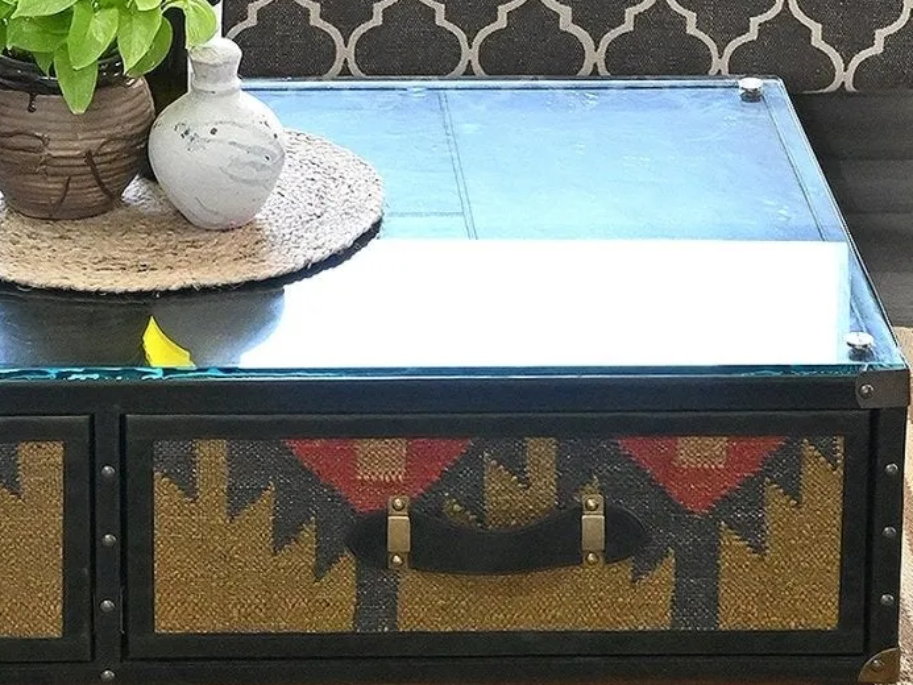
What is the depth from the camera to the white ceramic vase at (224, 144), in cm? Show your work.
Edge pixels: (216, 35), (216, 230)
True span across the line of sight ~ 14.6 cm
Span in the image = 230 - 35 = 195 px
Focal length ~ 3110 px
Distance = focal length * true span / span in the image = 3110 * 14.6 / 195 = 232.9 cm
